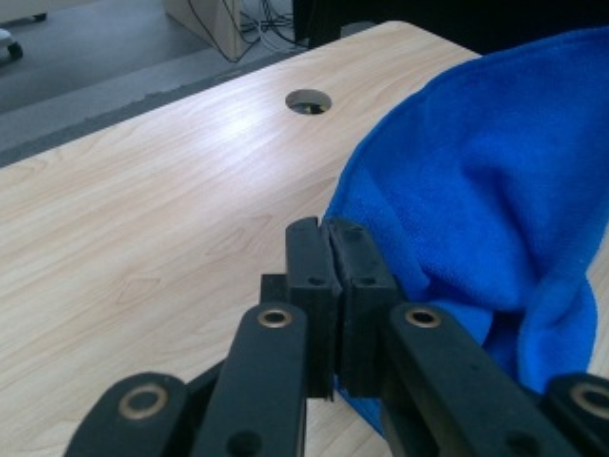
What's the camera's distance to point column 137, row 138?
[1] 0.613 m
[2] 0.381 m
2
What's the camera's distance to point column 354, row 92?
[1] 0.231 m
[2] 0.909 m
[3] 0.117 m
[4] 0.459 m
4
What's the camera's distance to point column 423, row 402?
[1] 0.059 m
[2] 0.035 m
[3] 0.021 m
1
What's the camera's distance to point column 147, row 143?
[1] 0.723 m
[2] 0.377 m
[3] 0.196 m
2
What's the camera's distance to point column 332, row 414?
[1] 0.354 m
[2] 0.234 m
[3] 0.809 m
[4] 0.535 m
2
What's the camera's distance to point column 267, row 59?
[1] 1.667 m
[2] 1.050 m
1
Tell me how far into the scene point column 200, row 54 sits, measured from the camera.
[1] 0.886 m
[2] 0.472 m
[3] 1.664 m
3
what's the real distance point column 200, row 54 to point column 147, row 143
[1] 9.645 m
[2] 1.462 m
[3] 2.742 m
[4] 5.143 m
2
